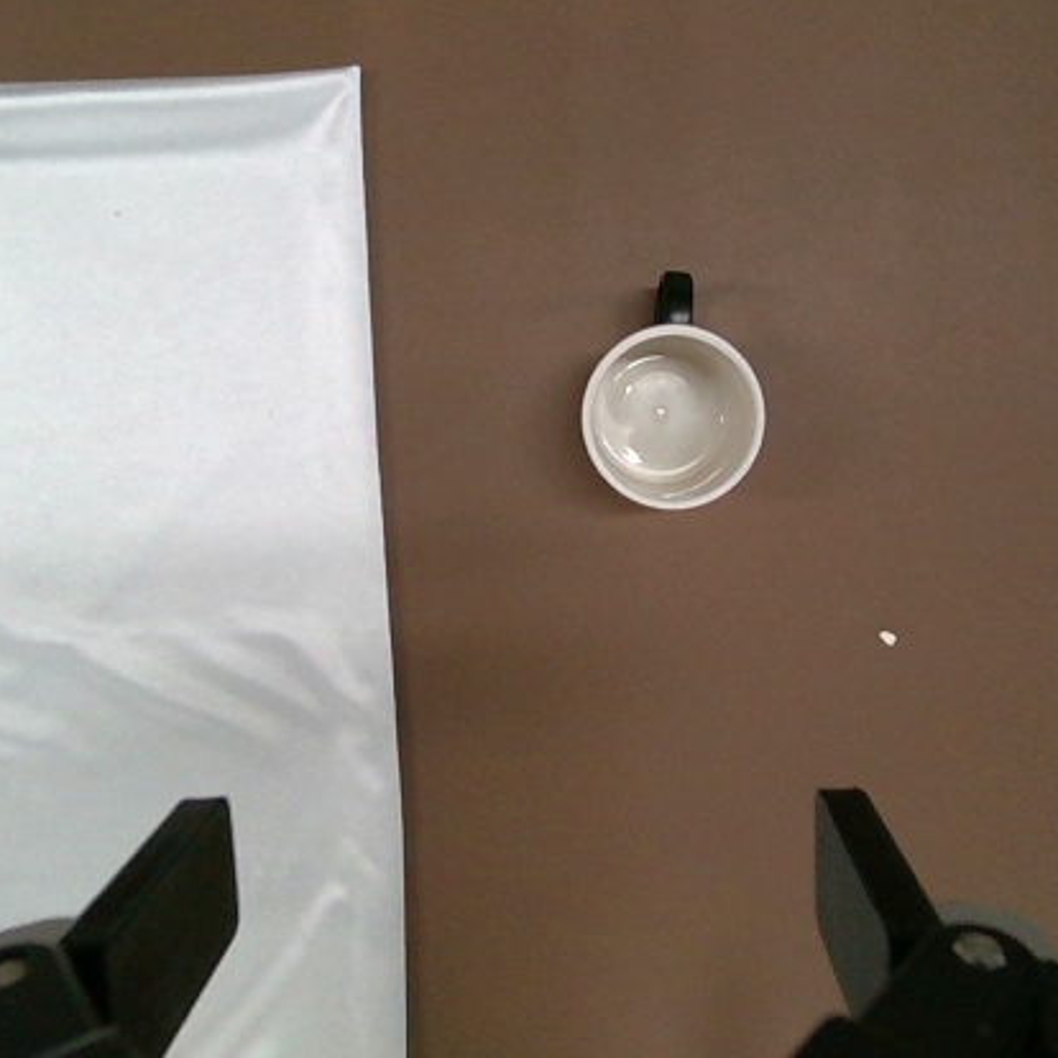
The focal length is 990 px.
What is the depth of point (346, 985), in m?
0.606
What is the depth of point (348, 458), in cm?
59.0
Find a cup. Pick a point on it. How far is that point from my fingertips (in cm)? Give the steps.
Where the fingertips would meet: at (528, 808), depth ≈ 16.4 cm
Cup: at (675, 399), depth ≈ 59.0 cm
Forward = object depth - fingertip depth = 59.0 - 16.4 = 42.6 cm
Right of the fingertips ≈ 5.9 cm
Down from the fingertips ≈ -8.9 cm
Distance = √(forward² + right² + down²) = √(42.6² + 5.9² + (-8.9)²) = 43.9 cm
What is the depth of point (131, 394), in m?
0.586
